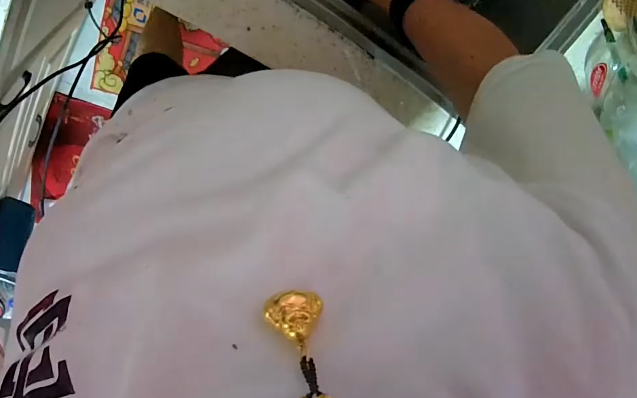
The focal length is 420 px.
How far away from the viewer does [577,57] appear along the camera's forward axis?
48.2 centimetres

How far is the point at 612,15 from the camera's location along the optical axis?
0.424 metres

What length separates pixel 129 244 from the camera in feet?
0.567

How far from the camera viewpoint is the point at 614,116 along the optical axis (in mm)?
496

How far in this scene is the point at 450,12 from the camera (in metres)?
0.365
